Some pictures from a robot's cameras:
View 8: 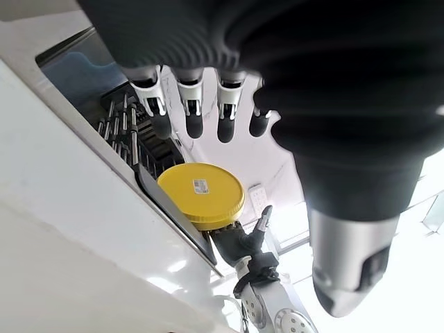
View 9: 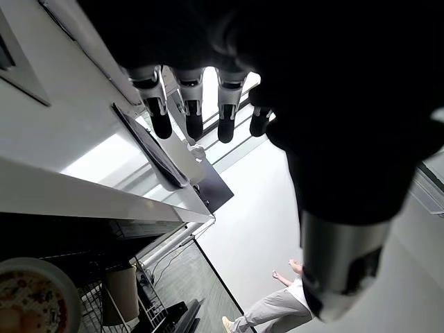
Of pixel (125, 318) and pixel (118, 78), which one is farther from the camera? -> pixel (118, 78)
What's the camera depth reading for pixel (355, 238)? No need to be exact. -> 7 cm
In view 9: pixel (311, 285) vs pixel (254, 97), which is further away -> pixel (311, 285)
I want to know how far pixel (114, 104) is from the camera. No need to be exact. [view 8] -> 46 cm
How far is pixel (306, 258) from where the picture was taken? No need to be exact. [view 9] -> 9 cm
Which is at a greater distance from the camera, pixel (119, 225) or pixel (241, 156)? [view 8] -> pixel (241, 156)
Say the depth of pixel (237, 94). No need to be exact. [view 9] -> 15 cm
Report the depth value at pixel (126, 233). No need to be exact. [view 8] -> 17 cm
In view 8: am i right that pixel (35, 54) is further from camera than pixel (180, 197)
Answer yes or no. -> no
